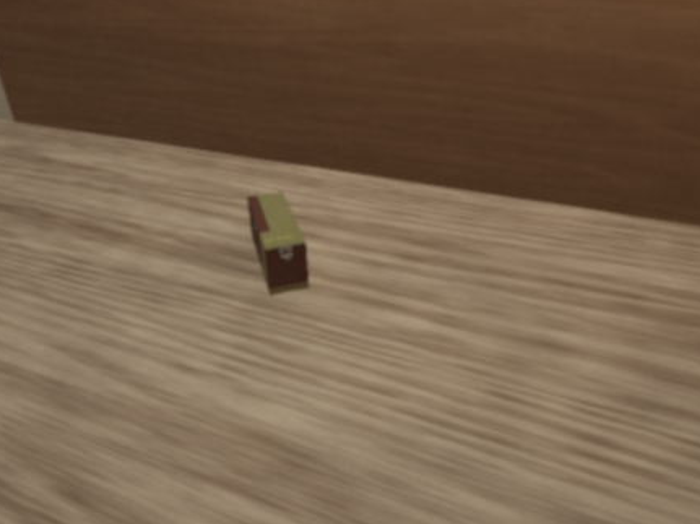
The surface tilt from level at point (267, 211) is 0°.
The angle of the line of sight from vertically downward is 56°.
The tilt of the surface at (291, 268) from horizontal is 90°.
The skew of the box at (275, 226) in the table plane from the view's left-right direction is 73°.
